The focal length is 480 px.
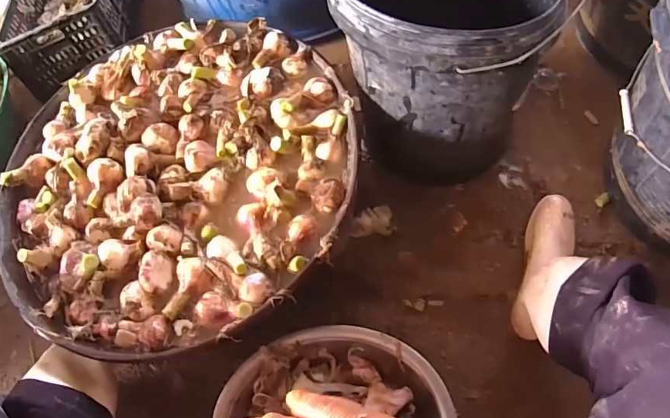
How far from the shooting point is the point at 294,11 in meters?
0.877

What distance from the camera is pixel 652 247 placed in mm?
709

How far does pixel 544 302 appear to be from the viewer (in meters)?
0.588

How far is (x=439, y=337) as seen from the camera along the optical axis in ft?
2.358

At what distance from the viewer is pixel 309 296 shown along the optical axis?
76.2 cm

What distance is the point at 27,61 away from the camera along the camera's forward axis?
0.943 metres

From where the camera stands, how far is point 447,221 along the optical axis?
795 mm

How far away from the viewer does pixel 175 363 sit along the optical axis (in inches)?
28.67
